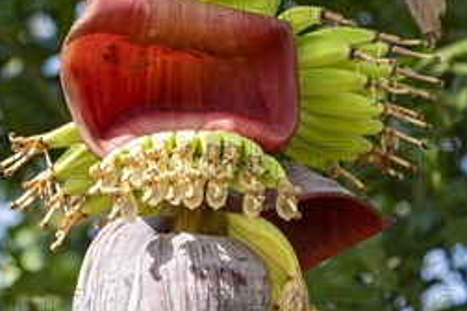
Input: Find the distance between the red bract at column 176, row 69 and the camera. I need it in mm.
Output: 1985
